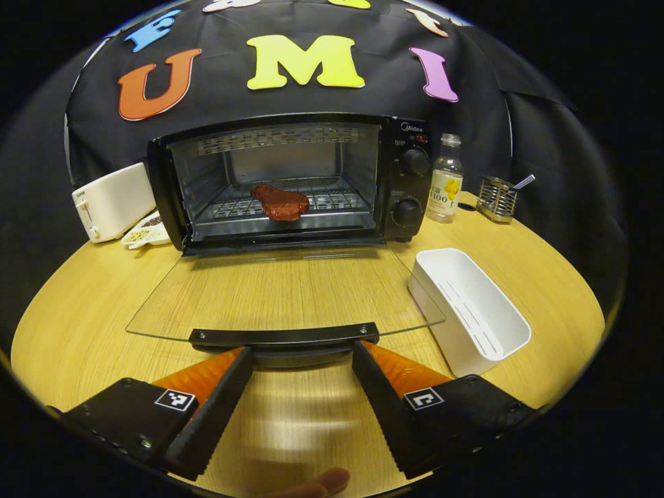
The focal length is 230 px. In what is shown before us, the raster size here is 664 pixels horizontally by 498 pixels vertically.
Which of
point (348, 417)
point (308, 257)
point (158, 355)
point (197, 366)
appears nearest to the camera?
point (197, 366)

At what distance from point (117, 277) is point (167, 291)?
0.459 ft

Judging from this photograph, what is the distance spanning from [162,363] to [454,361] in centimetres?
26.1

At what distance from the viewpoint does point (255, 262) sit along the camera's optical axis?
0.28 meters

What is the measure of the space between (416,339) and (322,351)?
0.312 ft

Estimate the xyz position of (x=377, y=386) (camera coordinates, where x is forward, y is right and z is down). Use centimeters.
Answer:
(9.2, 2.7, 8.0)

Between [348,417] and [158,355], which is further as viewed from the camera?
[158,355]

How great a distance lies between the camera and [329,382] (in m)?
0.14

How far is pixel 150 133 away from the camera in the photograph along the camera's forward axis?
0.40 metres

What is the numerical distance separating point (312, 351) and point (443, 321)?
0.11m

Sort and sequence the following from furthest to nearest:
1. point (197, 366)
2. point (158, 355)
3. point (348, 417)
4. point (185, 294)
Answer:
point (185, 294) > point (158, 355) > point (348, 417) > point (197, 366)

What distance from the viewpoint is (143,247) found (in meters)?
0.30

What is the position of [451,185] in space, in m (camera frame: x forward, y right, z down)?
(0.328, 0.209, -0.124)

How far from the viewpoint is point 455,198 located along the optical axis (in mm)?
344

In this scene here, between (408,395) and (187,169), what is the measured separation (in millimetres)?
337

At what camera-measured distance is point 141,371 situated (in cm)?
11.6

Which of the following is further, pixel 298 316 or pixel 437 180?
pixel 437 180

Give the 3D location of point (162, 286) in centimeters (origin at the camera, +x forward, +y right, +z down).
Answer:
(22.7, -22.3, 5.6)

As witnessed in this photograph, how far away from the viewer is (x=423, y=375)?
9.3 centimetres

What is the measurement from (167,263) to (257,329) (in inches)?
8.33

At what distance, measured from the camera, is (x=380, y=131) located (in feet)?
0.67

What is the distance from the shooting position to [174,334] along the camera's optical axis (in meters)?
0.17

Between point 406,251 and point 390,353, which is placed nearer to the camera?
point 390,353
